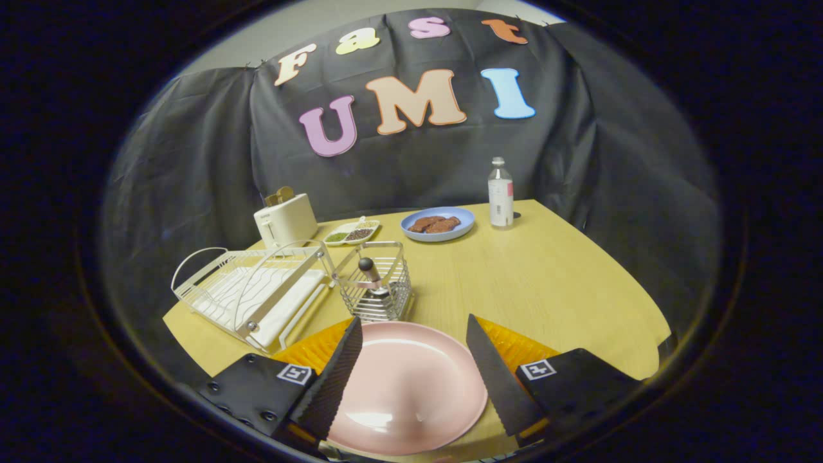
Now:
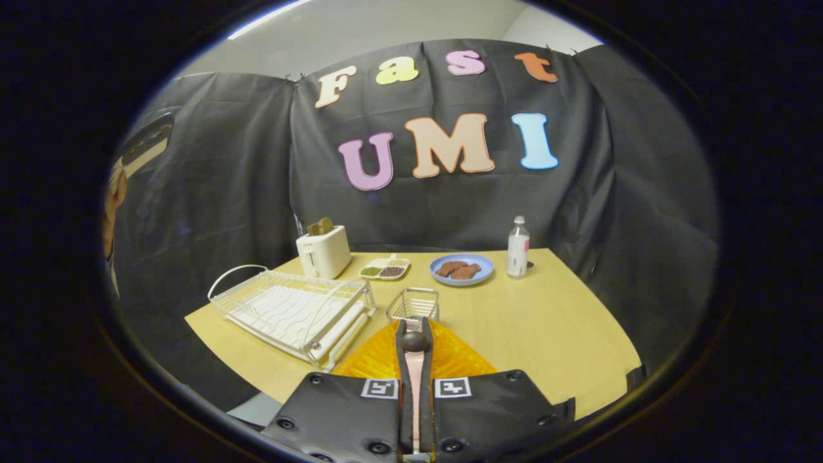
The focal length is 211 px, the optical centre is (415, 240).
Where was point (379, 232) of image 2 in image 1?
[348, 199]
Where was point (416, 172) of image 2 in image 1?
[381, 129]
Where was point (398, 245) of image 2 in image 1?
[371, 210]
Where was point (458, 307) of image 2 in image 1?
[436, 265]
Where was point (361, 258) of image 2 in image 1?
[329, 227]
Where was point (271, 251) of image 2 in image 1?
[239, 235]
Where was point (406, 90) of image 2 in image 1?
[367, 56]
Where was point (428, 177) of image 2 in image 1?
[394, 133]
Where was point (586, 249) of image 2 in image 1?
[575, 202]
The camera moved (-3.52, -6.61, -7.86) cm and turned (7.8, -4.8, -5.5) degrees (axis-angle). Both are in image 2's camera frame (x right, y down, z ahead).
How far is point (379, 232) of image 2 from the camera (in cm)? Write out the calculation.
Same point in image 1: (348, 199)
Lens distortion: too large to triangulate
Depth by eye: about 101.8 cm
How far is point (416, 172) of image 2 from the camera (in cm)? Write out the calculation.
Same point in image 1: (381, 129)
Lens distortion: too large to triangulate
Depth by eye: about 87.3 cm
